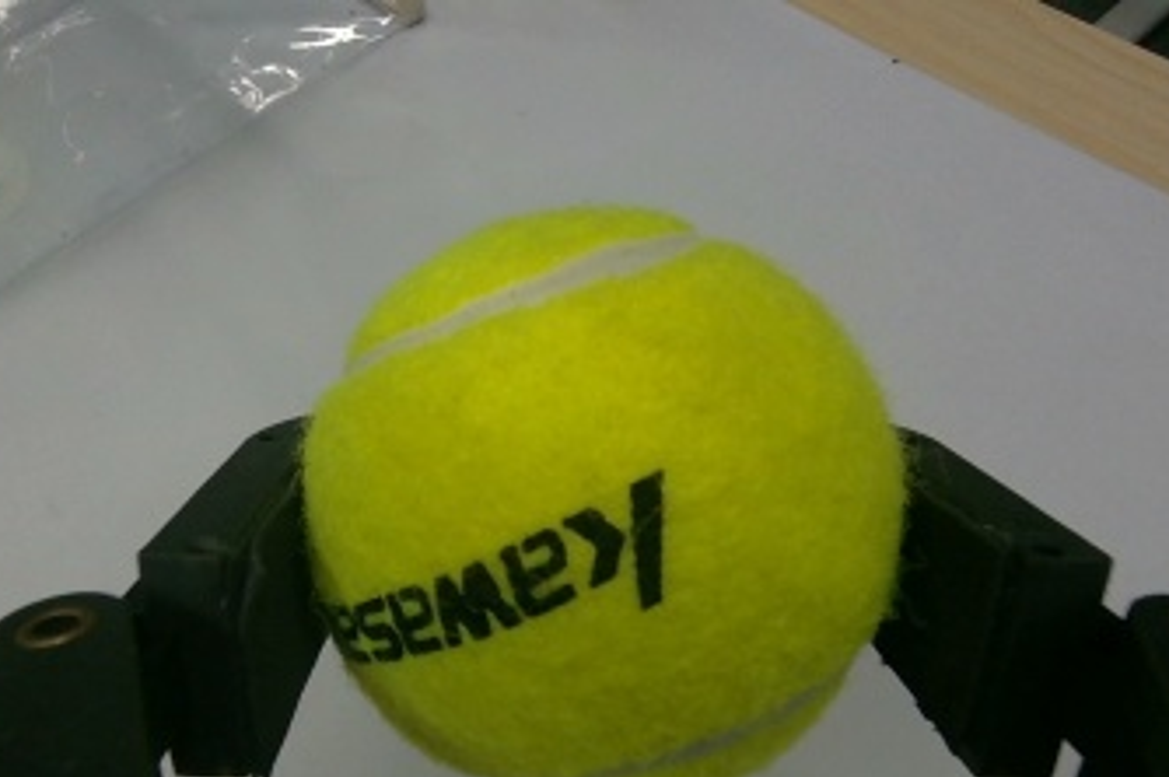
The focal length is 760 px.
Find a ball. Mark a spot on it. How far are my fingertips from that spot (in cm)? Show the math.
Where the fingertips would meet: pixel (580, 463), depth: about 11.2 cm
Ball: pixel (603, 509), depth: about 6.4 cm
Forward = object depth - fingertip depth = 6.4 - 11.2 = -4.8 cm
Right of the fingertips: about -0.2 cm
Down from the fingertips: about 0.1 cm
Total distance = sqrt(forward^2 + right^2 + down^2) = sqrt((-4.8)^2 + (-0.2)^2 + 0.1^2) = 4.8 cm
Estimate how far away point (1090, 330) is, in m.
0.214
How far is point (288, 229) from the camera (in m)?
0.241
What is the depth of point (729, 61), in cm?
26.9
